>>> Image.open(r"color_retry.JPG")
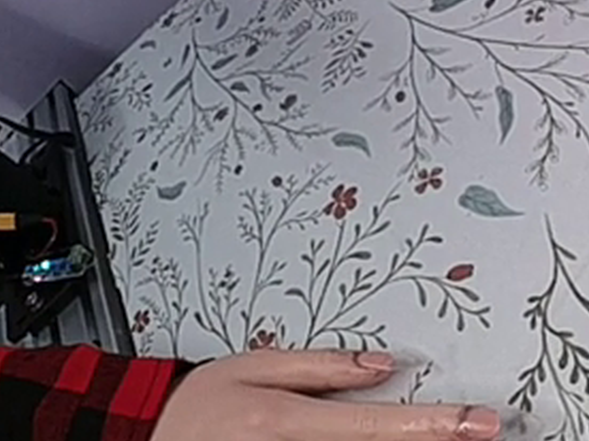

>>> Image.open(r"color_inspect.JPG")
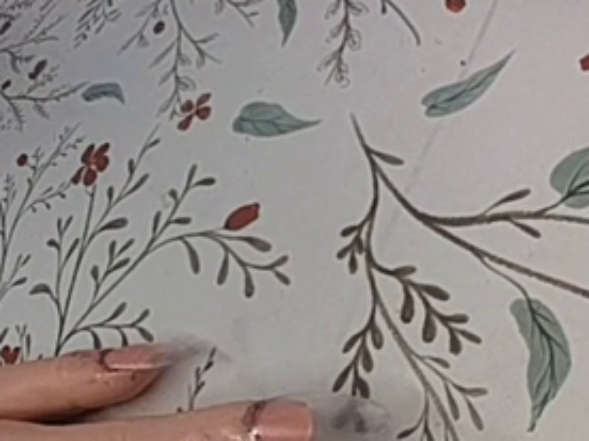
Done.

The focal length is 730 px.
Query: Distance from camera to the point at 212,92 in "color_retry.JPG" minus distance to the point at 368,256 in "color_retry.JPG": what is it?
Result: 0.168 meters farther.
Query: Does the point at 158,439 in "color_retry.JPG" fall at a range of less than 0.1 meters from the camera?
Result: no
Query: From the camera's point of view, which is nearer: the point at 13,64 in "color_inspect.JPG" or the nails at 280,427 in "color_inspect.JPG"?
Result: The nails at 280,427 in "color_inspect.JPG", it seems.
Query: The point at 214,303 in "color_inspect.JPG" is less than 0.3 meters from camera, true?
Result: yes
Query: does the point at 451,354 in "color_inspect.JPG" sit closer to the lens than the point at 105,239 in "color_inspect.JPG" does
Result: yes
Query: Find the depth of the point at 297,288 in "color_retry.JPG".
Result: Estimated at 0.329 meters.
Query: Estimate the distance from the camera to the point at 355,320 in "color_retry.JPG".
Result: It's about 0.298 meters away.
